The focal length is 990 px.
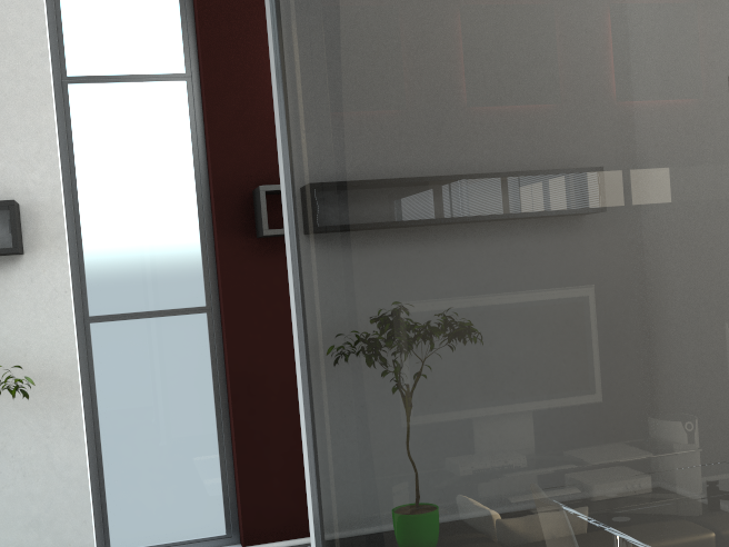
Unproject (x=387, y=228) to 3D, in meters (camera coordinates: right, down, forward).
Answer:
(0.03, -0.06, 1.29)

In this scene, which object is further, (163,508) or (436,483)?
(163,508)

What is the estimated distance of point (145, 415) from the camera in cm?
631

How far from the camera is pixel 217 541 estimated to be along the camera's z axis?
251 inches

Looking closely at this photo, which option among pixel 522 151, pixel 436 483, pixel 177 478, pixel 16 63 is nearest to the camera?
pixel 522 151

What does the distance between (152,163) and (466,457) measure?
18.2ft

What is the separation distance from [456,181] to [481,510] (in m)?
0.35

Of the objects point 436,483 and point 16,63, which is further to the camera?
point 16,63

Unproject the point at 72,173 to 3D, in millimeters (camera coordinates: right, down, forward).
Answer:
(-1821, -620, 6221)

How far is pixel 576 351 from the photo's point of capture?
2.57ft

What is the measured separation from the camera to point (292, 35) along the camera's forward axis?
180cm

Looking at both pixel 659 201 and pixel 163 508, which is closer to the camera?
pixel 659 201

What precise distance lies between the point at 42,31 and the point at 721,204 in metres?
5.98

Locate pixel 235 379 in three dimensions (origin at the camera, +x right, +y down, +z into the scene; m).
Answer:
(-0.82, 0.67, 6.23)

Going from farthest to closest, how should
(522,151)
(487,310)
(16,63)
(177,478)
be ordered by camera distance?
(177,478) > (16,63) > (487,310) > (522,151)

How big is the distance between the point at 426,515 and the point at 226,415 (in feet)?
17.4

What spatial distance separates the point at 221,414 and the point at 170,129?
1.86 meters

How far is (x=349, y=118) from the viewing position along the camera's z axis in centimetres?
144

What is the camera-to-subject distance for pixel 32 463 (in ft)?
19.5

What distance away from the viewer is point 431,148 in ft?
3.59

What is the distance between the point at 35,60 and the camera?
5976 mm

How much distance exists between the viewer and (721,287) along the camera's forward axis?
587 mm

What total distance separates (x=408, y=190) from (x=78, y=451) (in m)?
5.26
